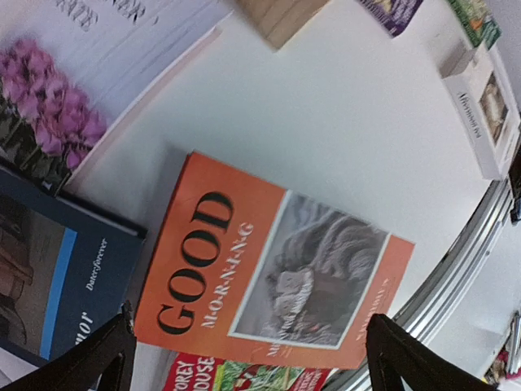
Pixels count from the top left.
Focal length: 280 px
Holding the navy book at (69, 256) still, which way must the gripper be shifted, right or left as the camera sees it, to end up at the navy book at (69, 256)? Left.
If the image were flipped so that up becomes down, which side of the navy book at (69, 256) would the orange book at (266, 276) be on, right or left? Right.
